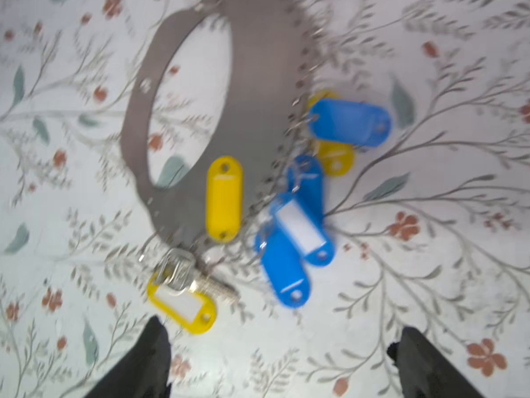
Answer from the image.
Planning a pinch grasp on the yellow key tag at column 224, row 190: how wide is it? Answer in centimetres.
2.3

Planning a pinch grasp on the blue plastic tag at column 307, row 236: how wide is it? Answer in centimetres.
1.9

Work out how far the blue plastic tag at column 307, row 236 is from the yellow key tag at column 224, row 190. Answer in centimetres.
5.7

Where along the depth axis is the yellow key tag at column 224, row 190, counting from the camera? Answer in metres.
0.185

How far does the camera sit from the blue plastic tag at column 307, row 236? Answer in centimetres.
17.3

